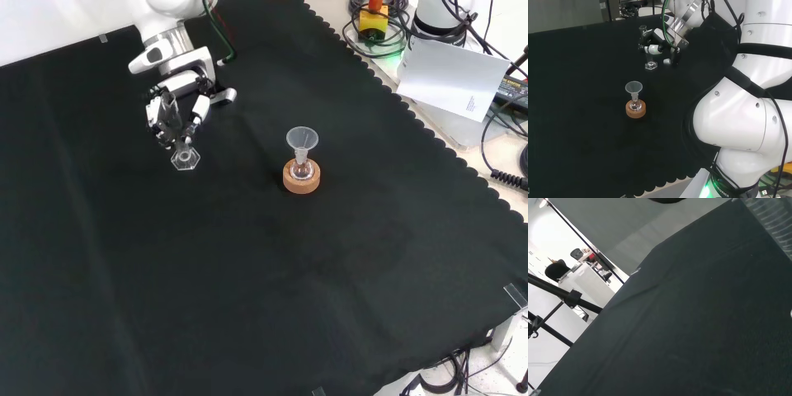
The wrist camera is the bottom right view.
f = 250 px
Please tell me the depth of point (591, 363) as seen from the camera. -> 17.6 inches
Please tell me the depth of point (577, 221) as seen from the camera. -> 94.6 inches
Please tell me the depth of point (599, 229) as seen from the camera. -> 94.4 inches
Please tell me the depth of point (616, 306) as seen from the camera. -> 25.3 inches
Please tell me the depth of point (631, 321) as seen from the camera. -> 18.7 inches
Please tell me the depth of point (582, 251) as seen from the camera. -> 304.4 inches
